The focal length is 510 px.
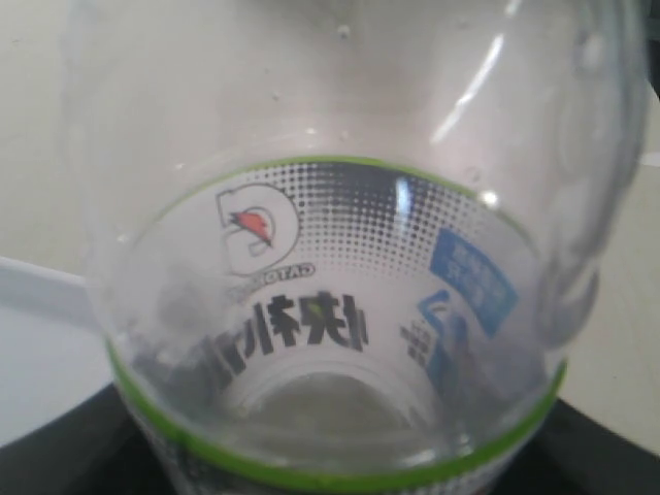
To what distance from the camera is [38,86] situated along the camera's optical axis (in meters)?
0.36

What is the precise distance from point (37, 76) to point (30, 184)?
12.8 cm

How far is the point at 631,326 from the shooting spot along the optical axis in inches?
9.27

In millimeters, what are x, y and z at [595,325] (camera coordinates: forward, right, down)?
(234, 122, 46)

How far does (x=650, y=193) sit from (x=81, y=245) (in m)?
0.32

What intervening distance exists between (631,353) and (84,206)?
27.4cm

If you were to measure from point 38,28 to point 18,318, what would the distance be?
31.3 centimetres

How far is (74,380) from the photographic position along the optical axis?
197 mm

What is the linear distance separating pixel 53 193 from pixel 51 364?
11.3cm

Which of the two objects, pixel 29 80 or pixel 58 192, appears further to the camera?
pixel 29 80

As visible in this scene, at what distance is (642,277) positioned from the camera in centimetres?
25.8

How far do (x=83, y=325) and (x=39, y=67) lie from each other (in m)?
0.25

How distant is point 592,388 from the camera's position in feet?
0.69

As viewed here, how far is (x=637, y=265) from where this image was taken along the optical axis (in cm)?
26.4

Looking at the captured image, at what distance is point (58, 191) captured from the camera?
28.0cm

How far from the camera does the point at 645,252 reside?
0.27 metres

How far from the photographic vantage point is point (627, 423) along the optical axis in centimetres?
19.9

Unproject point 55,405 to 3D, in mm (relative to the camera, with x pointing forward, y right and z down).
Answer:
(189, -101, 67)

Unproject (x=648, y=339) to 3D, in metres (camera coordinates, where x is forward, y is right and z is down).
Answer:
(0.230, 0.144, 0.052)
